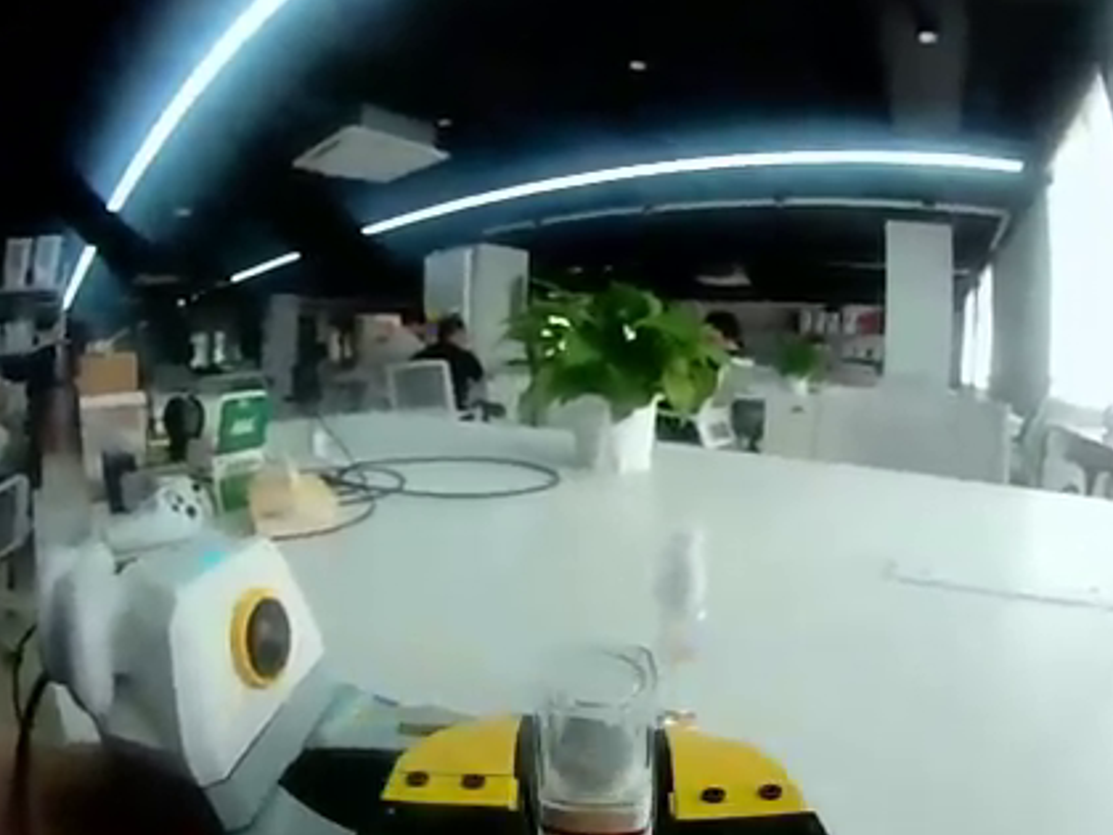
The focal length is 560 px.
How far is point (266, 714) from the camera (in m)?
0.121
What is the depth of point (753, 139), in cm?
326.3
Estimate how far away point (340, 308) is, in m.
4.995
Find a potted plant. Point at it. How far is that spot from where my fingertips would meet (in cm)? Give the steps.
Where the fingertips would meet: at (662, 686), depth ≈ 12.8 cm
Potted plant: at (610, 348), depth ≈ 84.3 cm
Ahead = object depth − fingertip depth = 84.3 − 12.8 = 71.5 cm
Right of the fingertips ≈ -1.8 cm
Down from the fingertips ≈ -22.1 cm
Straight-line distance = √(ahead² + right² + down²) = √(71.5² + (-1.8)² + (-22.1)²) = 74.9 cm
